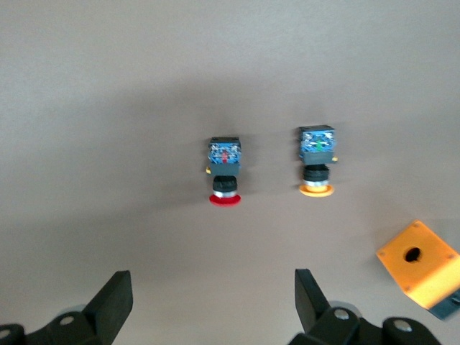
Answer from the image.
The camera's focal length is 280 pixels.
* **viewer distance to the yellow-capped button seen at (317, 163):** 30.5 centimetres.
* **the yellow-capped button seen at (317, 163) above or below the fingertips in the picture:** Above.
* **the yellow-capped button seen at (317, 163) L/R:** Right.
